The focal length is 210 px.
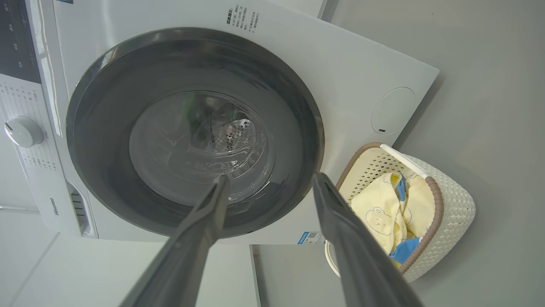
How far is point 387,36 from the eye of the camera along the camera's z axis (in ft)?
2.016

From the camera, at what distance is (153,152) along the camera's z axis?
0.429 meters

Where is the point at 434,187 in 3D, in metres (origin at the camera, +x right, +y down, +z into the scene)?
(0.238, 0.052, 0.301)

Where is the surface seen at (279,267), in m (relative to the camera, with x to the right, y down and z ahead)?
(0.043, 0.585, 1.063)

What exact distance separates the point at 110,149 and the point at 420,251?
53.7cm

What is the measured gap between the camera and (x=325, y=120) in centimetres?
42.9

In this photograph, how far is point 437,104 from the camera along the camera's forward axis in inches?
17.58

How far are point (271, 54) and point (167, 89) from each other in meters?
0.174

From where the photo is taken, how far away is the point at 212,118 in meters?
0.435

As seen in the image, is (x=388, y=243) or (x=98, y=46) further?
(x=388, y=243)

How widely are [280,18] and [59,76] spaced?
0.342 metres

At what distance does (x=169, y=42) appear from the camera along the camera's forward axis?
0.899 ft

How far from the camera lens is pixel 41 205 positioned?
0.428 metres

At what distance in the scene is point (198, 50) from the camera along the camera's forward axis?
0.287 m

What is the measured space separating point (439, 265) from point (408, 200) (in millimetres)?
146

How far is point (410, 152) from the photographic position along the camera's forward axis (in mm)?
488

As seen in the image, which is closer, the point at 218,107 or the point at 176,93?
the point at 176,93

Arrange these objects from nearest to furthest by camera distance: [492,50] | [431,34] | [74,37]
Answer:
1. [74,37]
2. [492,50]
3. [431,34]

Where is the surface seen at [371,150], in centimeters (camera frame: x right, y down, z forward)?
(21.1, -0.4, 44.1)

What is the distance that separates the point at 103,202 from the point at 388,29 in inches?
33.31

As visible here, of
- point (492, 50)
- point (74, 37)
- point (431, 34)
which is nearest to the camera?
point (74, 37)

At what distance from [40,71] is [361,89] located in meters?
0.526
